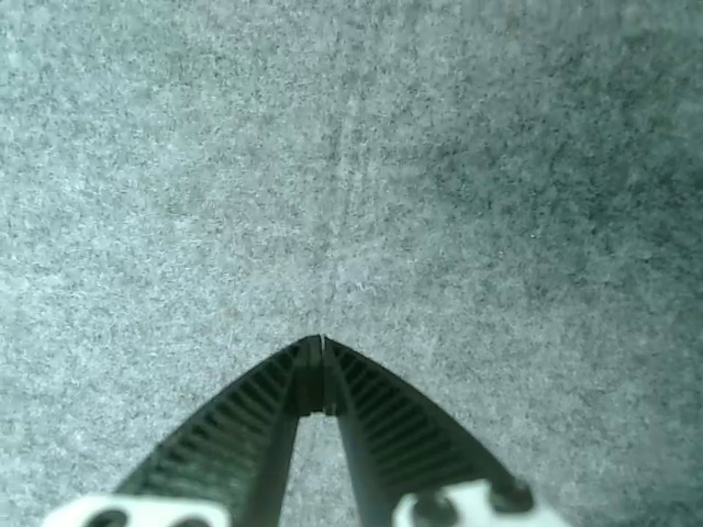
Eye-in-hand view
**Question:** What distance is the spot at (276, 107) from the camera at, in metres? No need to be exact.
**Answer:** Somewhere near 0.19 metres.

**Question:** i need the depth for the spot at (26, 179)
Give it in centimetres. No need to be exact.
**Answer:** Looks like 21 centimetres.

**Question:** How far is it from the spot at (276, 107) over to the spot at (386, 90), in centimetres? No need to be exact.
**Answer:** Around 4 centimetres, point to point.

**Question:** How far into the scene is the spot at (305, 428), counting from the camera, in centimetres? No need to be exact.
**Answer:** 21 centimetres.

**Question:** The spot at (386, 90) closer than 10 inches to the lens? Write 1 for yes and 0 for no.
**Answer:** 1

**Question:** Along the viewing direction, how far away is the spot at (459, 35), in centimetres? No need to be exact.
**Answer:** Estimated at 18 centimetres.

